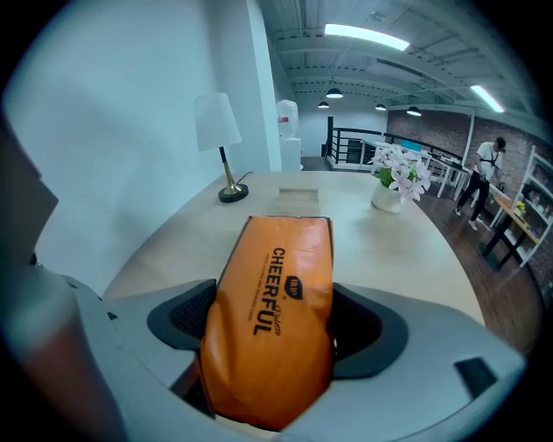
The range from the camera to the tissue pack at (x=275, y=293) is 7.9 centimeters.
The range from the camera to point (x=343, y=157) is 336.0 centimeters.
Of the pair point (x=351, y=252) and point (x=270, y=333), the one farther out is point (x=351, y=252).
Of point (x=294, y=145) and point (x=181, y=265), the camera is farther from point (x=294, y=145).
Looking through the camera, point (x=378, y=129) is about 377.9 centimeters away.
